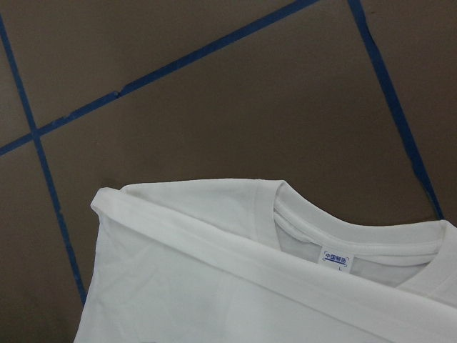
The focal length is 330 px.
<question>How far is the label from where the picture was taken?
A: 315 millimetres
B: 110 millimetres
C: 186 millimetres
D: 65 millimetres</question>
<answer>A</answer>
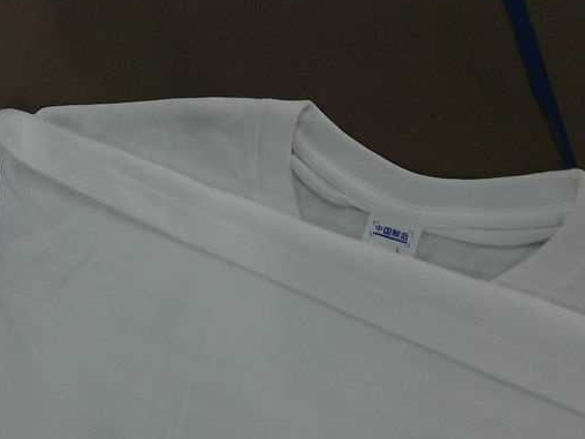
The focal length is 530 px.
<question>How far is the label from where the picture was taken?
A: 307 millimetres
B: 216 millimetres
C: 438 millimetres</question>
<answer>A</answer>
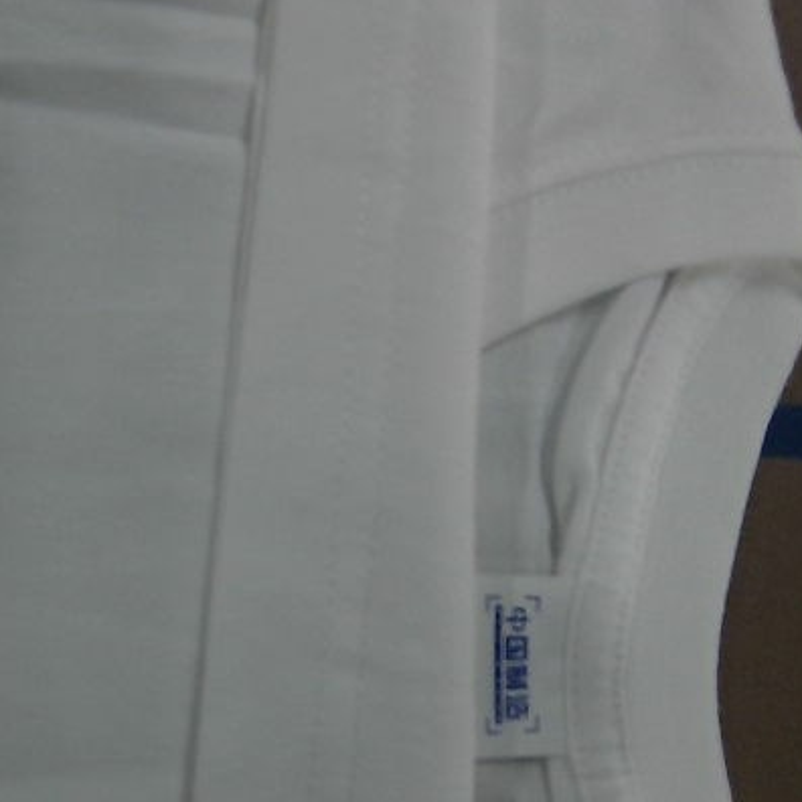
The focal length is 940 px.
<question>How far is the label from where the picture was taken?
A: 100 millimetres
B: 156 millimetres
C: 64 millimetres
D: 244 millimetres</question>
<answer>B</answer>
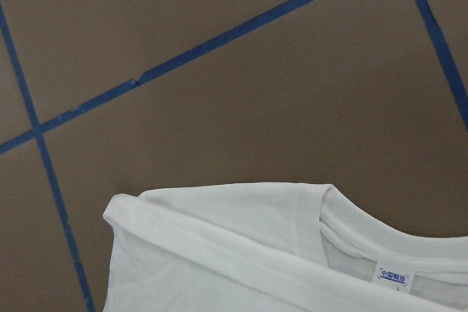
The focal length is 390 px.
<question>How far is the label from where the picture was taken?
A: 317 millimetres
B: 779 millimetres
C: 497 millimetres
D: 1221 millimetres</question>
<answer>A</answer>
